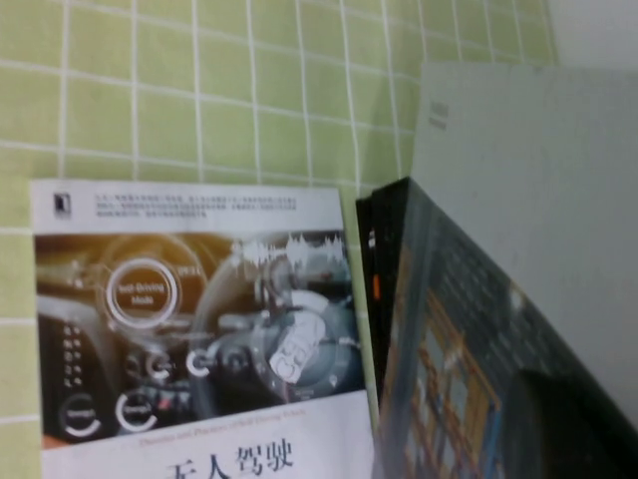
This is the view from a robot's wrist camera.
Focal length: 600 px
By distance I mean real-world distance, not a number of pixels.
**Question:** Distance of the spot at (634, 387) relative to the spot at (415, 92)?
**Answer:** The actual distance between the spot at (415, 92) and the spot at (634, 387) is close to 16.1 inches.

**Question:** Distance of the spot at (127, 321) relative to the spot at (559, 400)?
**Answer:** The actual distance between the spot at (559, 400) and the spot at (127, 321) is close to 10.5 inches.

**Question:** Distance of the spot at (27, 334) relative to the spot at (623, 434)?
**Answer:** The actual distance between the spot at (623, 434) and the spot at (27, 334) is close to 11.4 inches.

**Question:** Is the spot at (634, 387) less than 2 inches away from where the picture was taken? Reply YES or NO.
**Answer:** NO

